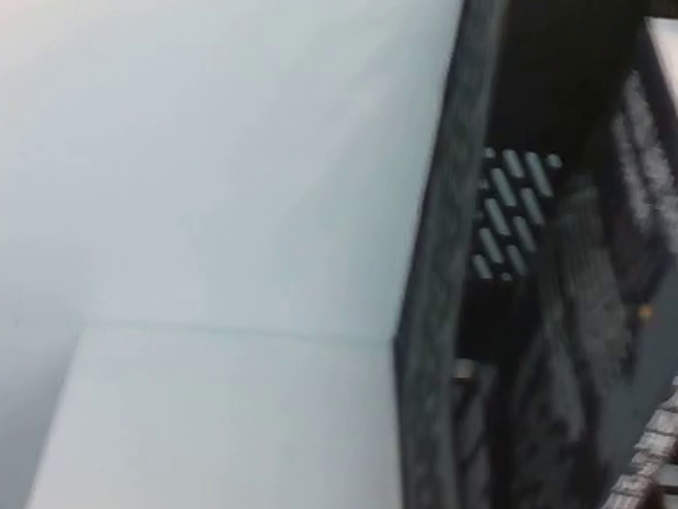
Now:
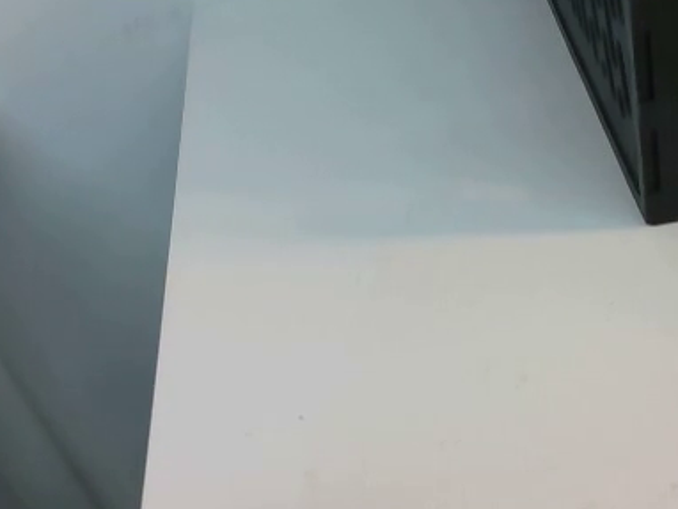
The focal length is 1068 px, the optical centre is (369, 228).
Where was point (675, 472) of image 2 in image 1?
out of view
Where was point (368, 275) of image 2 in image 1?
out of view
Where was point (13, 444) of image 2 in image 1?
out of view
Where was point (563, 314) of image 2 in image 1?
out of view
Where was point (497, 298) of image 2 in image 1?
out of view
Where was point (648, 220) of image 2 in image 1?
out of view
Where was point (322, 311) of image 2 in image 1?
out of view
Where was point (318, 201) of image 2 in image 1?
out of view
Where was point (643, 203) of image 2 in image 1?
out of view
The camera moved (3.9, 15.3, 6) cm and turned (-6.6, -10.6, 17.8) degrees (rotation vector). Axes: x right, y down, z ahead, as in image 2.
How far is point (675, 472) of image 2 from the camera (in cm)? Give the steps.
In image 1: out of view, so can't triangulate
Depth ≈ 28.3 cm
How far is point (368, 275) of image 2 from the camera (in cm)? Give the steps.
In image 1: out of view, so can't triangulate
Depth ≈ 36.9 cm
